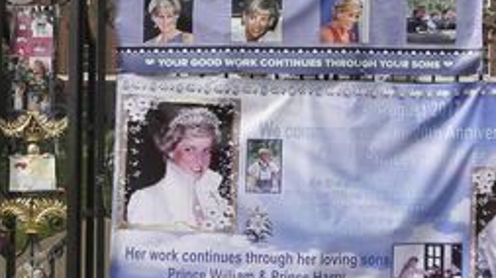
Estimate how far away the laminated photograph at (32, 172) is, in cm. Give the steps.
Endpoints: (8, 172), (56, 172)
Physical span ≈ 31.3 cm
Span in the image = 56 - 8 = 48 px
Focal length ≈ 1010 px
Depth = focal length · physical span / span in the image = 1010 · 31.3 / 48 = 658.6 cm
